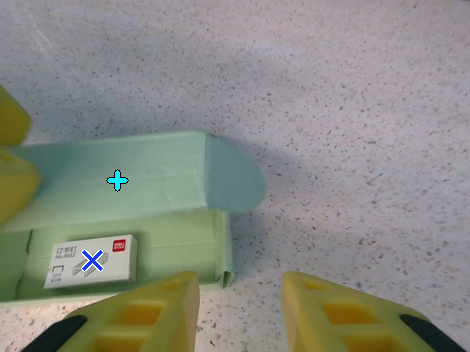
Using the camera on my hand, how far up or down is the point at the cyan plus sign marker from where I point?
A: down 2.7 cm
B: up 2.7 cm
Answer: B
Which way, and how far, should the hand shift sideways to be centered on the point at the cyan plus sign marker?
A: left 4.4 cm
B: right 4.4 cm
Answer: A
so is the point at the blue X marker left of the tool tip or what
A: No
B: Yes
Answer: B
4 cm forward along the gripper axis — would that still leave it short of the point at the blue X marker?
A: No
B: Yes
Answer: B
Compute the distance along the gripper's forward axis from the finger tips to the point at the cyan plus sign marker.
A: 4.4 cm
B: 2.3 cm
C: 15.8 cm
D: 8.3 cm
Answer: B
